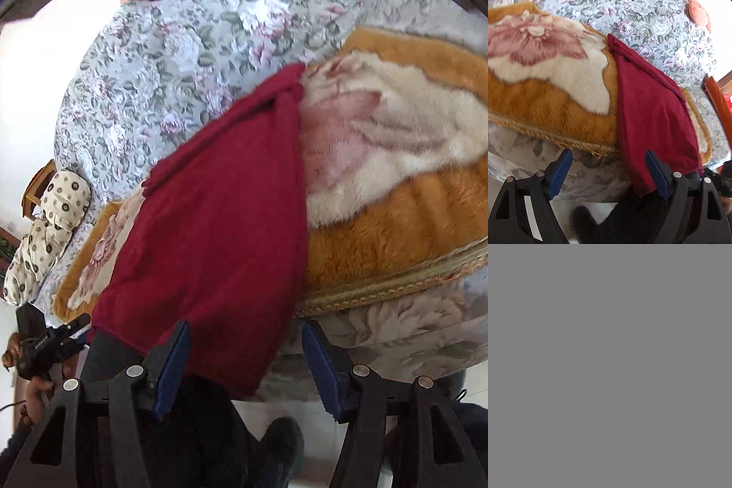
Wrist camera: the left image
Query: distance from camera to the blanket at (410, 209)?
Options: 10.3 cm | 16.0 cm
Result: 10.3 cm
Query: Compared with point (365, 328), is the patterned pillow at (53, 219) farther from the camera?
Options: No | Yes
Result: Yes
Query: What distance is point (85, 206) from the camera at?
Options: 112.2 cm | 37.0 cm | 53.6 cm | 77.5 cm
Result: 77.5 cm
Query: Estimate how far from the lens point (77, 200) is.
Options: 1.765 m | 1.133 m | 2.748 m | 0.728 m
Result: 0.728 m
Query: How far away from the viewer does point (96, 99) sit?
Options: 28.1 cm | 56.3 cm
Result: 56.3 cm
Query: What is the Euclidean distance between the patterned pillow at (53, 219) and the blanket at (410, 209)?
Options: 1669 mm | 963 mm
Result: 963 mm
